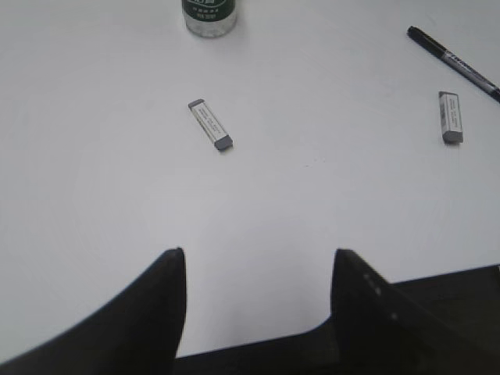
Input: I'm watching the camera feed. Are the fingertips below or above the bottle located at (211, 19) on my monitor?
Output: below
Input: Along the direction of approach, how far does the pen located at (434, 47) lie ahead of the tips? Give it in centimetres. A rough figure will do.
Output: 35 centimetres
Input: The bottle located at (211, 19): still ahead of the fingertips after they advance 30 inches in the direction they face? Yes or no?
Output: no
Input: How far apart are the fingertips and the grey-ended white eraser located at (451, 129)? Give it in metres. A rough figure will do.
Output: 0.33 metres
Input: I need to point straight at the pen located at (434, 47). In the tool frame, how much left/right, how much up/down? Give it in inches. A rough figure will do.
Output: 8 inches right, 2 inches up
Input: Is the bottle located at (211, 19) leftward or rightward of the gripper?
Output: left
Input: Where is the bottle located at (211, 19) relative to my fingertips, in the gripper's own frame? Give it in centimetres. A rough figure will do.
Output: 4 centimetres left, 8 centimetres up, 33 centimetres forward
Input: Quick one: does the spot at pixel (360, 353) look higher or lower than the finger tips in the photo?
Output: lower
